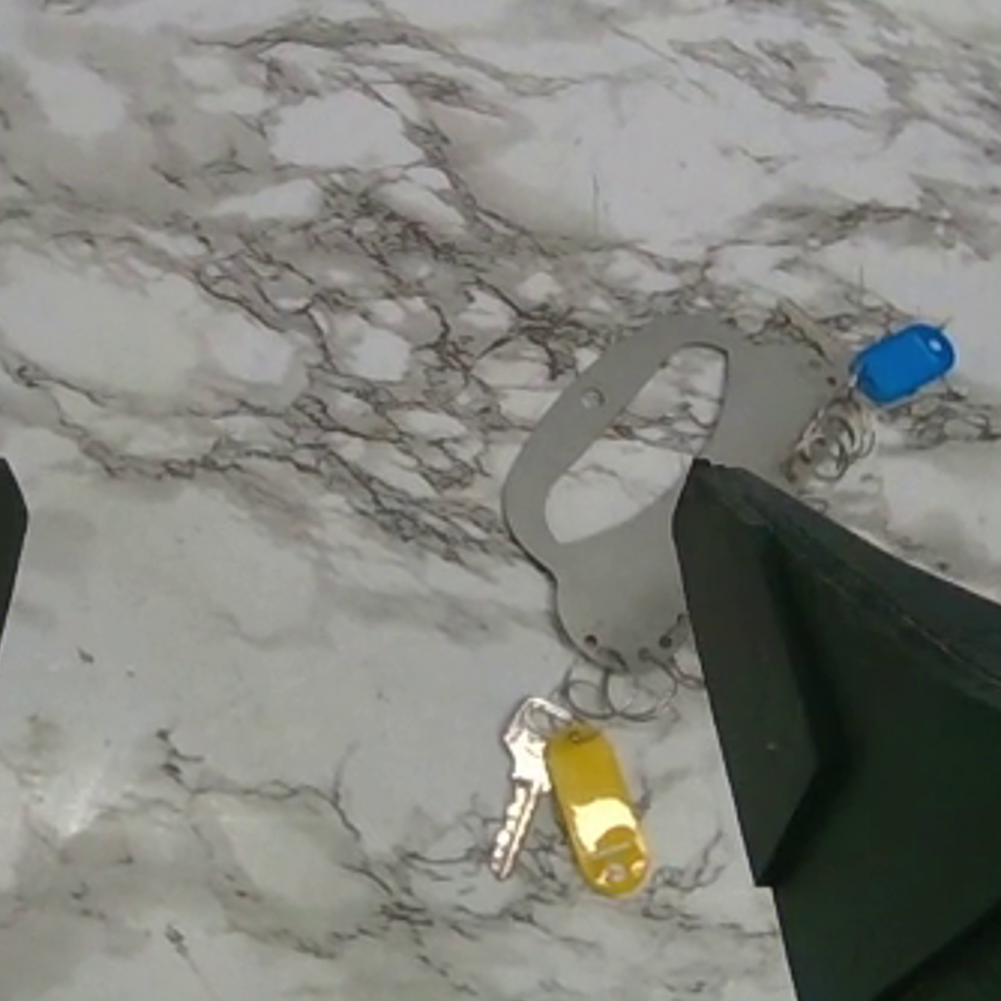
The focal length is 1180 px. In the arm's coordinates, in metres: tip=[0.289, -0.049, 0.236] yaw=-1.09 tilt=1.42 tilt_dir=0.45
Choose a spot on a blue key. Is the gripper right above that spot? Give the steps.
Blue key: pixel (906, 361)
Where the gripper would land: (254, 804)
Offset right in the image ≈ 0.236 m
Offset up in the image ≈ 0.162 m
Image right, in the arm's axes = (cos(yaw), sin(yaw)) = (cos(-1.09), sin(-1.09)) = (0.462, -0.887)
Image up, in the arm's axes = (-sin(yaw), cos(yaw)) = (0.887, 0.462)
Move = offset right * image right + offset up * image up = 0.236 * (0.462, -0.887) + 0.162 * (0.887, 0.462) = (0.253, -0.134) m
New position = tip + move = (0.289, -0.049) + (0.253, -0.134) = (0.542, -0.183) m
Distance to move = sqrt(0.253^2 + (-0.134)^2) = 0.286 m
Lined up (within 0.02 m)? 0.286 >= 0.02, so no
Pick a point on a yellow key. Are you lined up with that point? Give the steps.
Yellow key: pixel (585, 777)
Where the gripper would land: (254, 804)
Offset right in the image ≈ 0.099 m
Offset up in the image ≈ 0.009 m
Image right, in the arm's axes = (cos(yaw), sin(yaw)) = (cos(-1.09), sin(-1.09)) = (0.462, -0.887)
Image up, in the arm's axes = (-sin(yaw), cos(yaw)) = (0.887, 0.462)
Move = offset right * image right + offset up * image up = 0.099 * (0.462, -0.887) + 0.009 * (0.887, 0.462) = (0.054, -0.084) m
New position = tip + move = (0.289, -0.049) + (0.054, -0.084) = (0.343, -0.133) m
Distance to move = sqrt(0.054^2 + (-0.084)^2) = 0.100 m
Lined up (within 0.02 m)? 0.100 >= 0.02, so no
